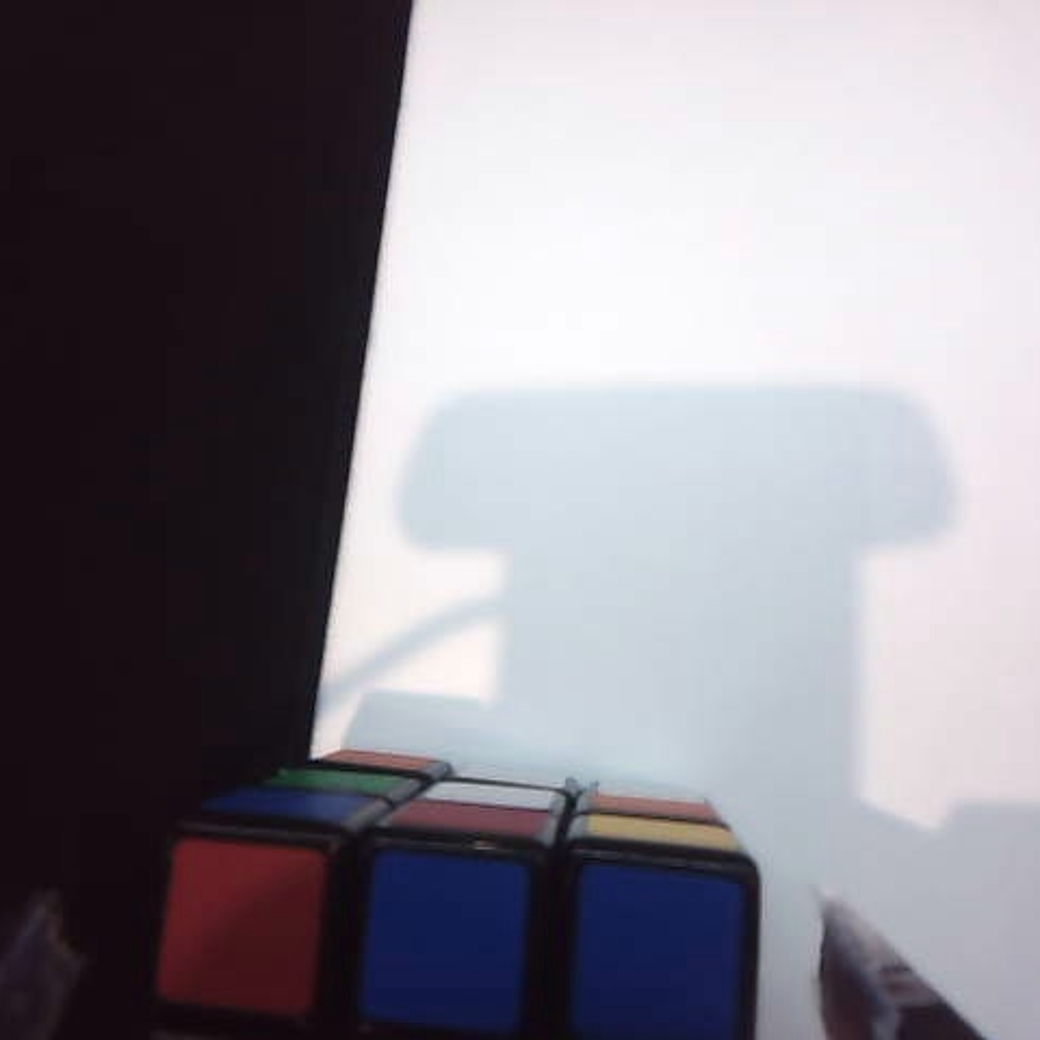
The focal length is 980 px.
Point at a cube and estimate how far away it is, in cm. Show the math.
Pixel: (659, 893)
Endpoints: (569, 925), (757, 933)
Size in the image = √((757 − 569)² + (933 − 925)²) = 188 px
True size ≈ 1.7 cm
Depth = focal length × true size ÷ size in the image = 980 × 1.7 ÷ 188 = 8.9 cm
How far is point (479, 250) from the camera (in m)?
0.165
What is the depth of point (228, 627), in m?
0.158
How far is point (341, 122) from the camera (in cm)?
16.9
